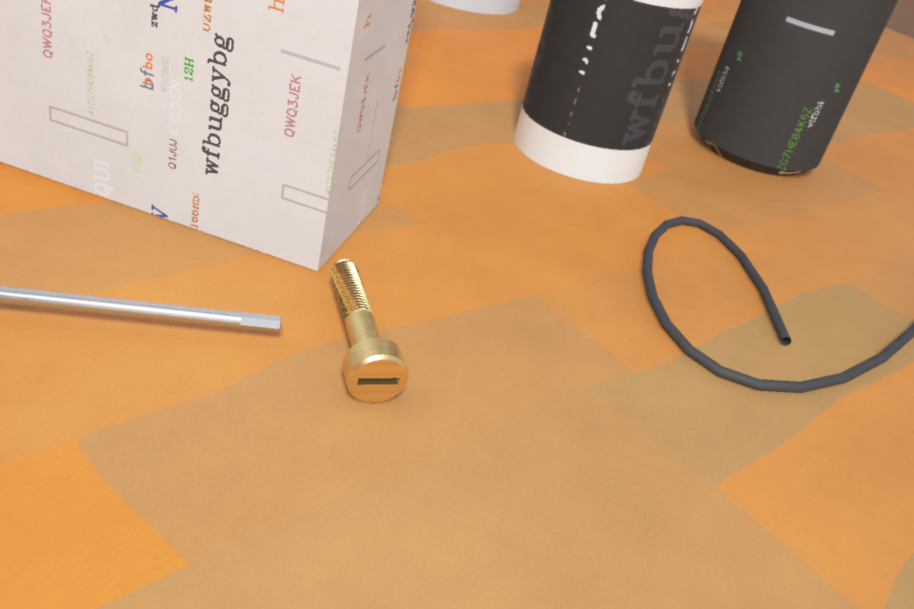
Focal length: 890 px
- How far is the bolt located at (369, 353) from me, looking through this camera? (in centimetres) Number only.
= 21.1
- So how far away from us is pixel (356, 170) in this picture? (in centimetres) Number only.
= 26.6
- For the log: distance between the bolt located at (369, 353) and pixel (427, 586)? (in centimetres) Number only.
= 5.8
- How far does the camera sit from pixel (660, 41)? (in centimetres) Number only.
= 33.2
- In terms of distance from the camera, does pixel (427, 586) exceed pixel (756, 136)?
= Nope.
- Find the depth of pixel (286, 115). (in centimetres) Number only.
= 23.9
- Can you tell how far pixel (409, 475) is from the camera? (in centimetres) Number only.
= 20.1
- For this image, determine the depth of pixel (866, 323). (in centimetres) Number only.
= 31.1
